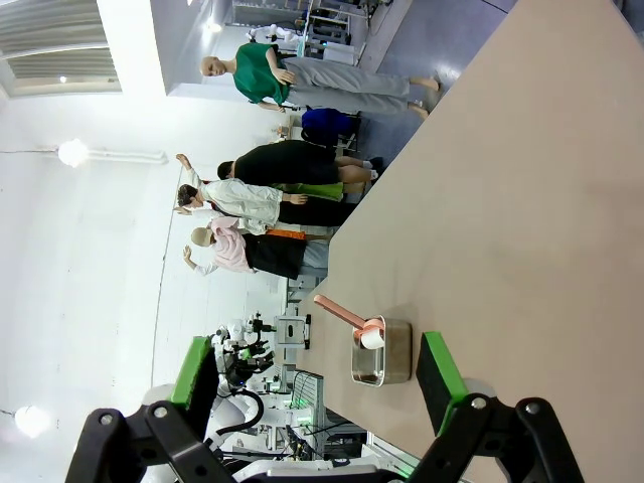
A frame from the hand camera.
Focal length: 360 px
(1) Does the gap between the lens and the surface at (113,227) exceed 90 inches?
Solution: yes
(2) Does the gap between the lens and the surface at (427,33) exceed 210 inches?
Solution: no
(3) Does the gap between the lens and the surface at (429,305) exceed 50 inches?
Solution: no
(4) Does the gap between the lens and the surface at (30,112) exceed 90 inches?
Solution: yes
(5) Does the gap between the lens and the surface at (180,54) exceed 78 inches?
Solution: yes
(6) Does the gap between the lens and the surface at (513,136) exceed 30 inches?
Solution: no
